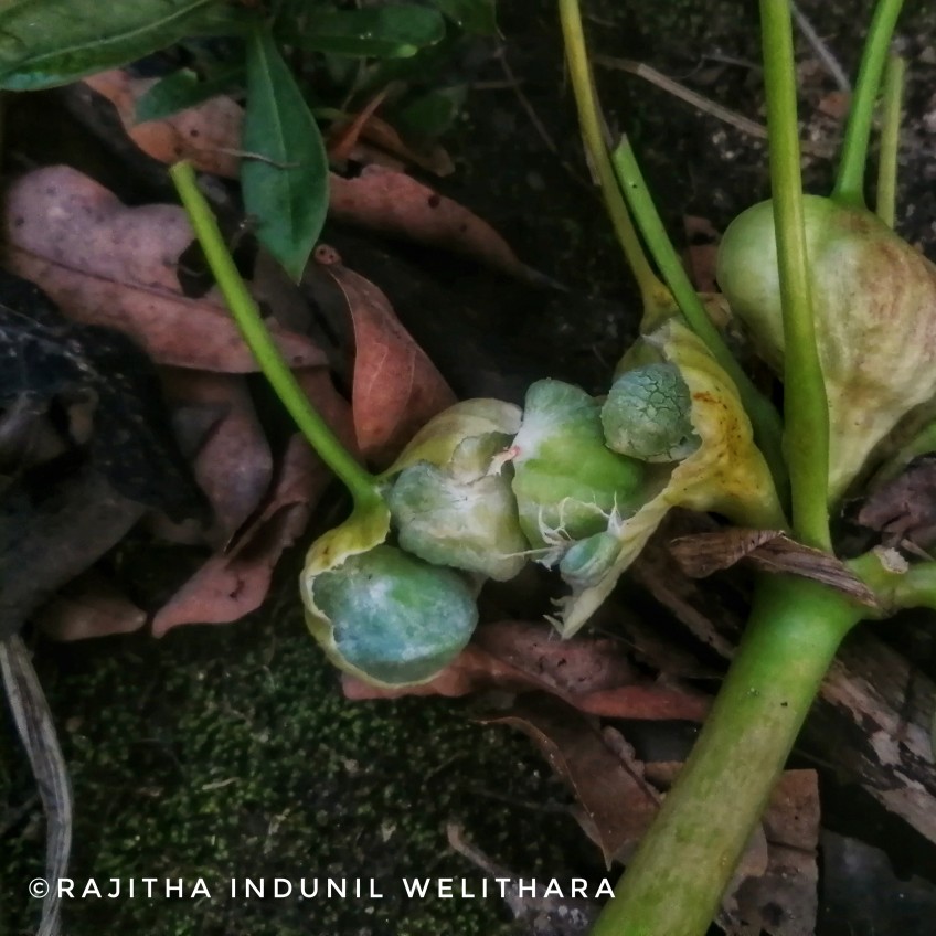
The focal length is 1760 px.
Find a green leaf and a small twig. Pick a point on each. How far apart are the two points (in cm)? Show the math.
Green leaf: at (283, 159), depth ≈ 30.4 cm
Small twig: at (700, 100), depth ≈ 35.7 cm
Gap in the image plane ≈ 7.6 cm
Depth gap = 35.7 − 30.4 = 5.3 cm
Total distance = √(gap in the image plane² + depth gap²) = √(7.6² + 5.3²) = 9.3 cm
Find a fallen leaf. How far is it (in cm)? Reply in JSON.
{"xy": [350, 198], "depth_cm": 32.6}
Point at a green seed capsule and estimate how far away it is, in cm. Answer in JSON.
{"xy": [852, 320], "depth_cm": 29.7}
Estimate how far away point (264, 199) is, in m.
0.303
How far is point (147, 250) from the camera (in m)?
0.314
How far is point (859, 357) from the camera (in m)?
0.299
